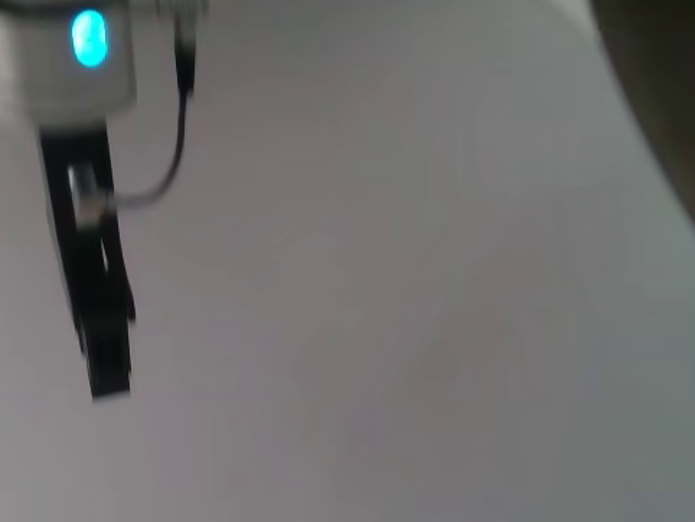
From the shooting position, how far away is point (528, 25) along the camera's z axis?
2.096ft

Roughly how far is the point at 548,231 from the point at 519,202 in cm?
2.7

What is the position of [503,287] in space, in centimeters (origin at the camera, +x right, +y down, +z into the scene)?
(9.3, 1.6, 52.6)

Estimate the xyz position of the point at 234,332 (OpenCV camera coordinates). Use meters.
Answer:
(-0.068, 0.043, 0.525)

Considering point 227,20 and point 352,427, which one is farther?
point 227,20

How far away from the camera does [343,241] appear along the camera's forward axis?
0.55 meters

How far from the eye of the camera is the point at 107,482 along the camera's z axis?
0.48 meters

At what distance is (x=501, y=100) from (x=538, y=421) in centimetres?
23.1

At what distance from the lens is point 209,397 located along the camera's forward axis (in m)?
0.50

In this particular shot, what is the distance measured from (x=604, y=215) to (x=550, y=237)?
1.43 inches

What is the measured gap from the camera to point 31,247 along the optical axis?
1.870ft

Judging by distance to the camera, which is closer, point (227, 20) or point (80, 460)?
point (80, 460)

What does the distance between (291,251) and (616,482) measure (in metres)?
0.23

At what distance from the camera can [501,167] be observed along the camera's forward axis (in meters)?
0.57

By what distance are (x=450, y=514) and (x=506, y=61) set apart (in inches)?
12.61

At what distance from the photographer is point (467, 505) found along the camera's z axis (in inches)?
18.09

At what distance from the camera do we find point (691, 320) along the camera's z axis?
50.5cm

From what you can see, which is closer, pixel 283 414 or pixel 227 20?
pixel 283 414

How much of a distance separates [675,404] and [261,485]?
22.6cm

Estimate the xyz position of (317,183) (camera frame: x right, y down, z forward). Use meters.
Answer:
(-0.019, -0.051, 0.579)

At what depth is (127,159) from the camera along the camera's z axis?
0.60m
